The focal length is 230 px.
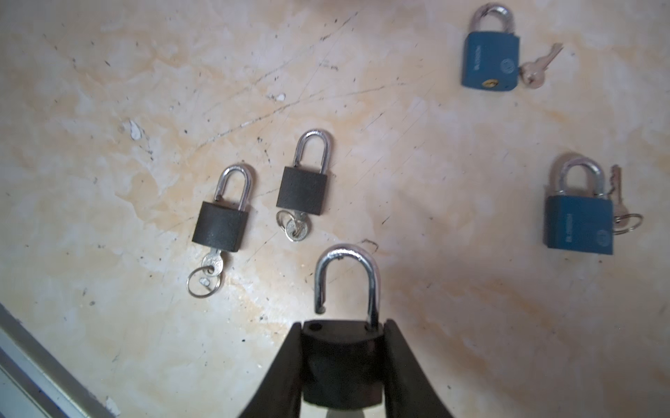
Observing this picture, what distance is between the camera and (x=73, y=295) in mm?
175

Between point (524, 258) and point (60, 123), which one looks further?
point (60, 123)

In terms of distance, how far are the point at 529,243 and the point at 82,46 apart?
1.248 ft

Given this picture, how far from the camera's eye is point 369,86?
18.3 centimetres

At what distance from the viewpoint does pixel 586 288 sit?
0.163 meters

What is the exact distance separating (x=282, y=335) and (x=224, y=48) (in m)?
0.214

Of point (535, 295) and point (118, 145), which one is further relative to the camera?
point (118, 145)

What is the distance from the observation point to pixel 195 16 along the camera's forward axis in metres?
0.194

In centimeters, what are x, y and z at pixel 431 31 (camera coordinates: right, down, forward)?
(7.3, -12.9, 18.6)

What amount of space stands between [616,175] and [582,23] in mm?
114

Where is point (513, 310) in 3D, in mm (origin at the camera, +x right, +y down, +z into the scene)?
(121, 69, 163)

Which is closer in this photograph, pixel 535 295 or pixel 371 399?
pixel 371 399

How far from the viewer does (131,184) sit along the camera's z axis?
182mm

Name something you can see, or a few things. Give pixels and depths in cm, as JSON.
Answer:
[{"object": "black padlock", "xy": [342, 365], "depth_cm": 7.8}]

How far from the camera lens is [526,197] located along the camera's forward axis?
0.559 ft

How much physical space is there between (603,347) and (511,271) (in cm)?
7.5

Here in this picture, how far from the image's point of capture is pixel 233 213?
0.540ft

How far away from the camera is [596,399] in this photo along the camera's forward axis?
156 mm
